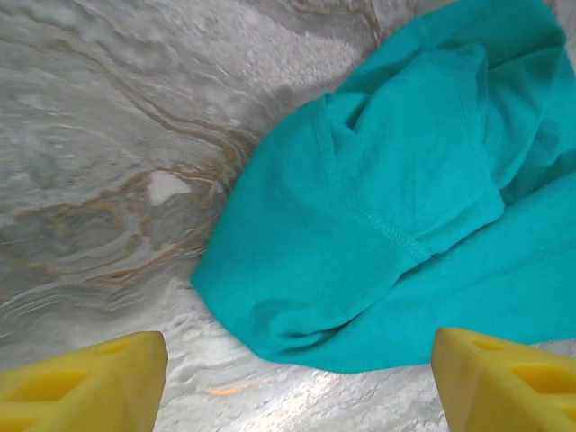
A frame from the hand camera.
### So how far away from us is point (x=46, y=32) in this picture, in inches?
7.1 in

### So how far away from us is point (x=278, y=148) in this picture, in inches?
7.4 in

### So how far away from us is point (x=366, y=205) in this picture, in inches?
7.9 in

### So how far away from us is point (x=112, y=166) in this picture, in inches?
7.2 in

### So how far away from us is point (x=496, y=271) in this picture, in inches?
9.0 in

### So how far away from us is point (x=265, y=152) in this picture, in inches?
7.4 in

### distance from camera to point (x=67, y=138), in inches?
7.0 in

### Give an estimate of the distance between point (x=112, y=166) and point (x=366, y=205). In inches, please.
5.4 in

